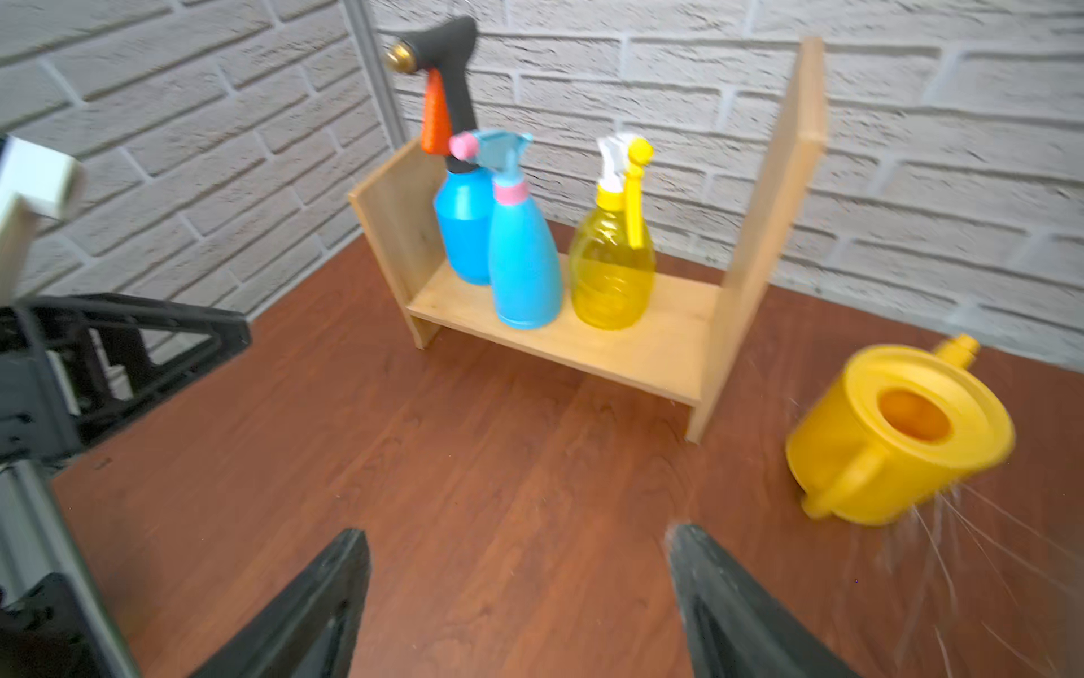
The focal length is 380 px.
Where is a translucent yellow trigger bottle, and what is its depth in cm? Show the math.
Position in the image: (611, 252)
Endpoints: (609, 136), (613, 329)
Size in the image = √((613 − 609)² + (329 − 136)²) = 193 px
True size ≈ 17.9 cm
Depth = focal length × true size / size in the image = 380 × 17.9 / 193 = 35.2 cm
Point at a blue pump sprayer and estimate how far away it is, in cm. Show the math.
Position in the image: (525, 264)
Endpoints: (487, 130), (543, 325)
Size in the image = √((543 − 487)² + (325 − 130)²) = 203 px
True size ≈ 19.4 cm
Depth = focal length × true size / size in the image = 380 × 19.4 / 203 = 36.3 cm
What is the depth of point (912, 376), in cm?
29.0
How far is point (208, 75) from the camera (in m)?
0.529
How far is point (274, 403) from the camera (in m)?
0.508
